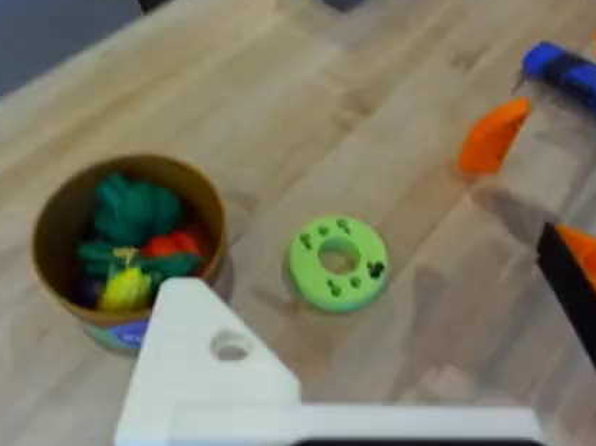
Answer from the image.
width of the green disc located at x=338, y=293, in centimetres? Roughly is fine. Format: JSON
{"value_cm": 9}
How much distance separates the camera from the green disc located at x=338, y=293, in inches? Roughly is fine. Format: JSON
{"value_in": 18}
